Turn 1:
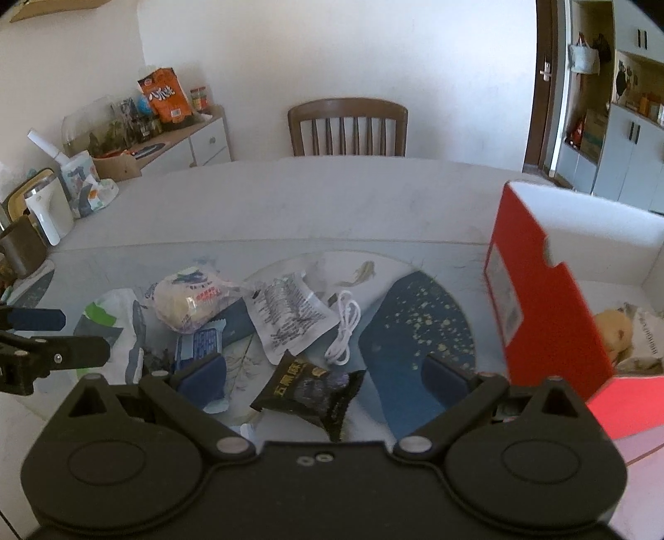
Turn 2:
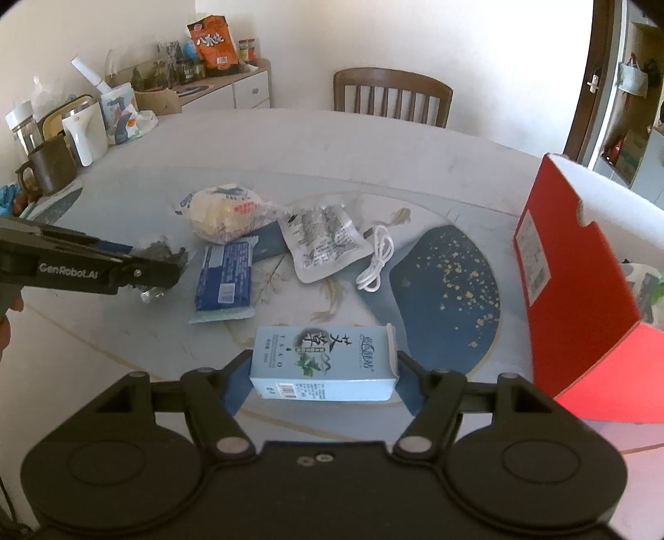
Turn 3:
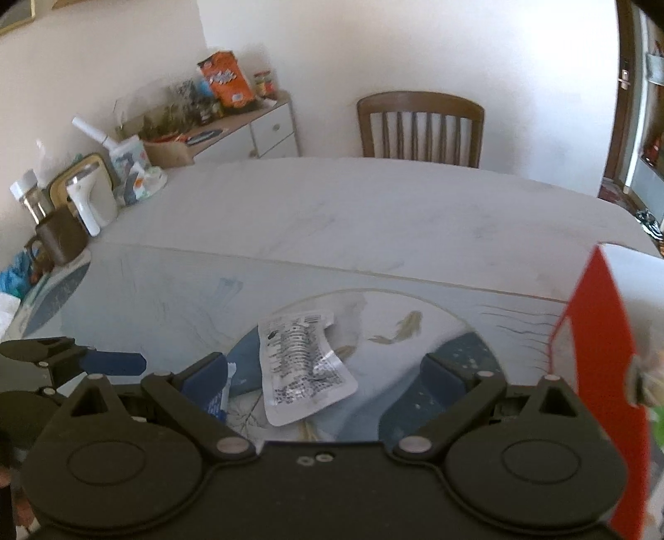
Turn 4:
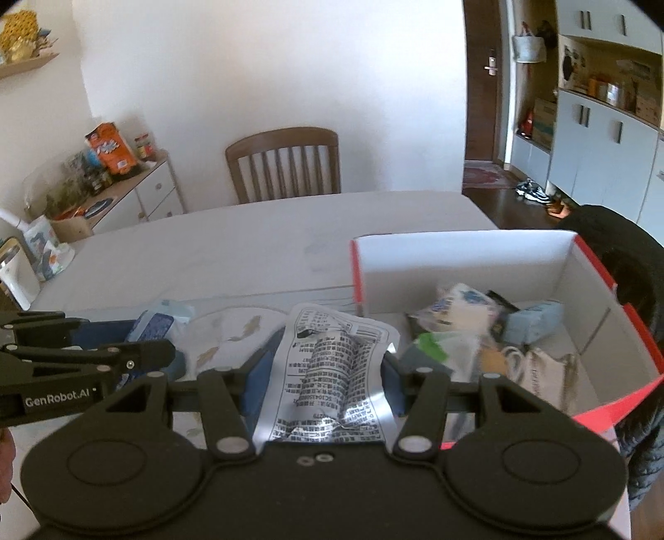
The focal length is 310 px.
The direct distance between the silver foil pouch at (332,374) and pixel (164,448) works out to 0.090 m.
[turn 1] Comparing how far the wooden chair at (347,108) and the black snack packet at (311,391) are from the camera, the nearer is the black snack packet.
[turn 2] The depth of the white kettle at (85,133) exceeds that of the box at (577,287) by 0.267 m.
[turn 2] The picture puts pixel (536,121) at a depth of 0.907 m.
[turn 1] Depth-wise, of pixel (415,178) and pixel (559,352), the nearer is pixel (559,352).
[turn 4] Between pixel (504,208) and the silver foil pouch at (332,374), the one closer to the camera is the silver foil pouch at (332,374).
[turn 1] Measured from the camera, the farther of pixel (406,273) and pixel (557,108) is pixel (557,108).
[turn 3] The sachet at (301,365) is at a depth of 0.231 m.
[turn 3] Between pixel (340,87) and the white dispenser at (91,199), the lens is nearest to the white dispenser at (91,199).
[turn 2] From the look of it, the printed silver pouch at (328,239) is 0.268 m from the camera.
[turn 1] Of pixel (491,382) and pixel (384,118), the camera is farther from pixel (384,118).
